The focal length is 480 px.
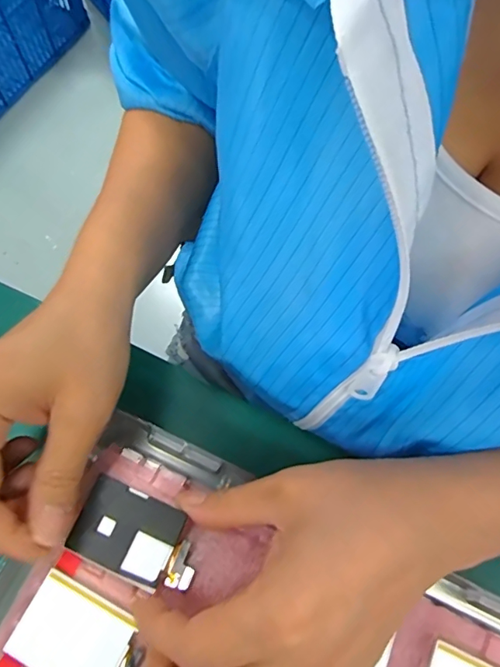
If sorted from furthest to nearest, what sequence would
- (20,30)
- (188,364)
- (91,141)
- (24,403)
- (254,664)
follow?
(91,141) → (20,30) → (188,364) → (24,403) → (254,664)

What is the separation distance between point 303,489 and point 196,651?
0.067 m

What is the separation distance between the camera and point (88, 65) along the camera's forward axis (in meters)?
1.325

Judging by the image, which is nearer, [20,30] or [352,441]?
[352,441]

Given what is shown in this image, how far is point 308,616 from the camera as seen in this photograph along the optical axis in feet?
0.505

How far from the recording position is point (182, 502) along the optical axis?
0.722ft

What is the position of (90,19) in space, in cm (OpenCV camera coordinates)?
(-43.5, -85.6, 130.9)

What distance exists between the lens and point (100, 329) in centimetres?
21.4

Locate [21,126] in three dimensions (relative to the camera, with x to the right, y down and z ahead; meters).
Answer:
(-0.590, -0.534, 1.240)

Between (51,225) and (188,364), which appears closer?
(188,364)

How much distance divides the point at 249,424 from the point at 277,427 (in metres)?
0.019

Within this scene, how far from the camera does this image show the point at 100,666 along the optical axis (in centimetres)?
19.5

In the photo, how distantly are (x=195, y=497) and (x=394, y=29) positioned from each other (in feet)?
0.622

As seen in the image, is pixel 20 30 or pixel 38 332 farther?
pixel 20 30

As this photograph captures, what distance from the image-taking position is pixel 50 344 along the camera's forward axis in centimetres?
20.2

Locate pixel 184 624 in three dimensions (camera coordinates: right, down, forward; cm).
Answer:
(-2.3, 10.4, 17.2)

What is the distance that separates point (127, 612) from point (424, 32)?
23.0 cm

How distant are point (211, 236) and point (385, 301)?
14.0 centimetres

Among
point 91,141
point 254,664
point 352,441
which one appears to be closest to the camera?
point 254,664

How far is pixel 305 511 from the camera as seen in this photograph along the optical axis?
0.598ft

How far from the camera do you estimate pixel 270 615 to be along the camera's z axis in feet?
0.501

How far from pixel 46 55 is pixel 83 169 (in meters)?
0.290

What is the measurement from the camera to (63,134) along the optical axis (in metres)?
1.308
